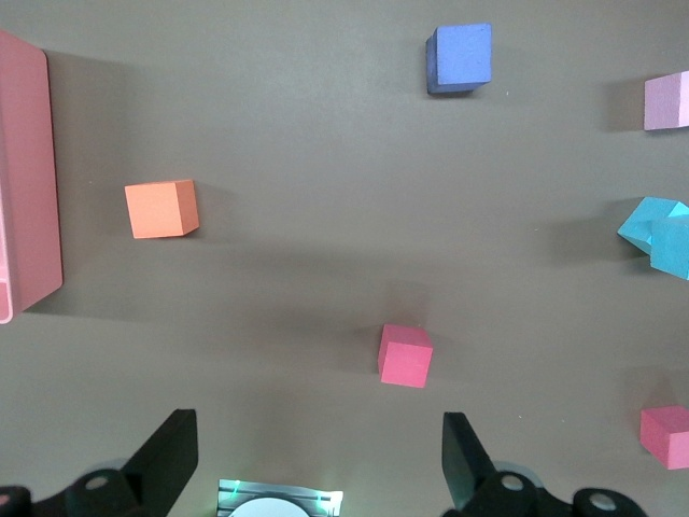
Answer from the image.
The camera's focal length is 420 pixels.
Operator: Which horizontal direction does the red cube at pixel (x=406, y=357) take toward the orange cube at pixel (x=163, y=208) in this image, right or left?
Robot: Left
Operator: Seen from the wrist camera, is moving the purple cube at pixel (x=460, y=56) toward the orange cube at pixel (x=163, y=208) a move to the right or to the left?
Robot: Left
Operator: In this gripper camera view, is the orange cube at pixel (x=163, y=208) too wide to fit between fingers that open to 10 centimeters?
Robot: No
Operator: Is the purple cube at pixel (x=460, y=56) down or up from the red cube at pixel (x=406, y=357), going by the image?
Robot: Up
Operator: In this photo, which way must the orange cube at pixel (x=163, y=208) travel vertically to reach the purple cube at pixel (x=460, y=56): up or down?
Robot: Up
